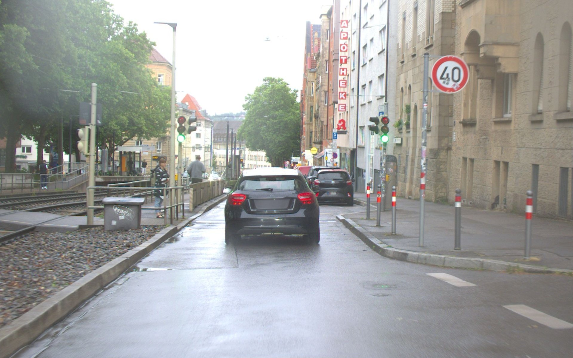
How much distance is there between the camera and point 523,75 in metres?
26.6

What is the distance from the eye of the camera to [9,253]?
709 inches

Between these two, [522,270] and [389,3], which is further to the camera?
[389,3]

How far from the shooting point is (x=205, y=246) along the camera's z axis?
1859 cm

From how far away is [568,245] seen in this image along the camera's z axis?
1600cm

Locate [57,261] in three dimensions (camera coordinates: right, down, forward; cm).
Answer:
(-353, 134, 1591)

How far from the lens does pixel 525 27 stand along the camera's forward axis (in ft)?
85.9

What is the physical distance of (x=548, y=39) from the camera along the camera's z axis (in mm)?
24511

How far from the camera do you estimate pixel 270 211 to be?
18.2 m

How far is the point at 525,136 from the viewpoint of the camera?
26394 mm

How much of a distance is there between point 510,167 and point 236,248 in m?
12.0

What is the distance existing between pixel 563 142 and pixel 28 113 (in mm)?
58537

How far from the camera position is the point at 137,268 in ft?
48.2

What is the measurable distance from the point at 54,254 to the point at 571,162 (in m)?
11.4

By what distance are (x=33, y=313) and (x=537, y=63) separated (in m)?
18.0

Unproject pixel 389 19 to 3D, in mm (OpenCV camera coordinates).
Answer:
(6015, -8895, 58749)

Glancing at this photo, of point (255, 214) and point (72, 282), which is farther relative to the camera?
point (255, 214)

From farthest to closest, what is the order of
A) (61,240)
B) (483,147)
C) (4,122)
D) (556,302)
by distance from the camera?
(4,122) > (483,147) > (61,240) > (556,302)

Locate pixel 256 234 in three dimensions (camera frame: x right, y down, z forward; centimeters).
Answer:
(-50, 104, 1818)

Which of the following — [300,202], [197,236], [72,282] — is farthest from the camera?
[197,236]

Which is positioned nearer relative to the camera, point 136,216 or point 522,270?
point 522,270

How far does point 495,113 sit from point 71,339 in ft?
74.3

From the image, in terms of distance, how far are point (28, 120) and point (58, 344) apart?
6825 cm
